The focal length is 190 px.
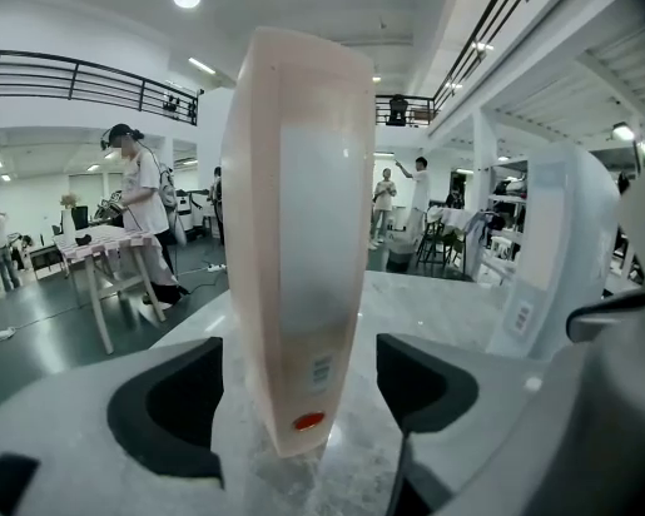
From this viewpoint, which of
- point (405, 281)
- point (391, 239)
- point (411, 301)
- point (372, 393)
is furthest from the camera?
point (391, 239)

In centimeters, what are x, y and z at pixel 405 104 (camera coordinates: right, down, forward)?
(225.3, -388.4, 386.1)

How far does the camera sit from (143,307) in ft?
4.346

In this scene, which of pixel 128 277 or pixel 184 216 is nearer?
pixel 128 277

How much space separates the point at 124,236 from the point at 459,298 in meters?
1.748

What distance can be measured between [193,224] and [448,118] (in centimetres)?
555.0

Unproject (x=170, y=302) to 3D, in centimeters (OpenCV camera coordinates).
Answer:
(-136.0, 43.3, 138.8)

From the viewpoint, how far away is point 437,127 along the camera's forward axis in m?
3.253

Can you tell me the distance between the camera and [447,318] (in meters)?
0.400

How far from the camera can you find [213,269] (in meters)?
2.176

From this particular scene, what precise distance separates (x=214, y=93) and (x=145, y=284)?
15.662 ft

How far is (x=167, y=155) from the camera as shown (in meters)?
2.955

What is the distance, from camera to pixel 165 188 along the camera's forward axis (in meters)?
1.140

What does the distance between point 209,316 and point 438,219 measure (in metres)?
2.344

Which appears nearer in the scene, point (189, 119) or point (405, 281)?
point (405, 281)

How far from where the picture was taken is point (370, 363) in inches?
11.35

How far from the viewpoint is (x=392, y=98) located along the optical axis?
3.887 metres

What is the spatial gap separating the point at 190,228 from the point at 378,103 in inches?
220.19

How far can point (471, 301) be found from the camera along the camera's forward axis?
0.472 m

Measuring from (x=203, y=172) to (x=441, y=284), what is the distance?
4.915 m

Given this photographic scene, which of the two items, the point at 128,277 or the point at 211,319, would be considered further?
the point at 128,277

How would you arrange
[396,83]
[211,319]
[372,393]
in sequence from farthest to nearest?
[396,83] → [211,319] → [372,393]

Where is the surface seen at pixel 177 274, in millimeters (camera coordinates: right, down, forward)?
(-1832, 246, 1995)
